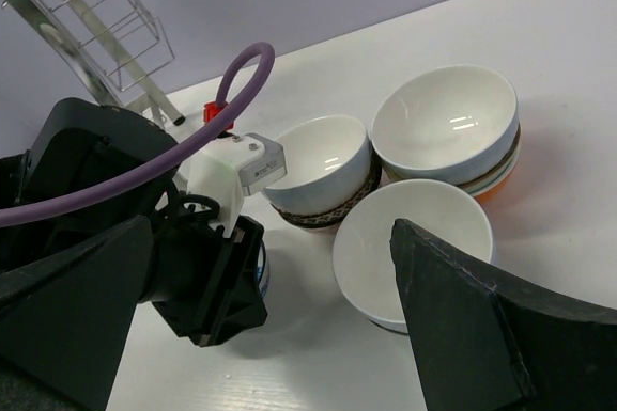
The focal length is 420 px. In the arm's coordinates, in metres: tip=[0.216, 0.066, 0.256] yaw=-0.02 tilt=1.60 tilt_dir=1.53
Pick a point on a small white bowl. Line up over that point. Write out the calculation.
Small white bowl: pixel (328, 151)
Going straight down, the gripper lands at: (430, 398)
Error right in the picture ≈ -0.037 m
Error up in the picture ≈ 0.218 m
Picture right, in the arm's axes = (cos(yaw), sin(yaw)) = (cos(-0.02), sin(-0.02)) = (1.000, -0.020)
Picture up, in the arm's axes = (-sin(yaw), cos(yaw)) = (0.020, 1.000)
Move = error right × picture right + error up × picture up = -0.037 × (1.000, -0.020) + 0.218 × (0.020, 1.000) = (-0.033, 0.219) m
New position = tip + move = (0.216, 0.066) + (-0.033, 0.219) = (0.183, 0.285) m
Distance to move = √((-0.033)² + 0.219²) = 0.221 m
Lined up before moving (within 0.02 m)? 0.221 ≥ 0.02, so no
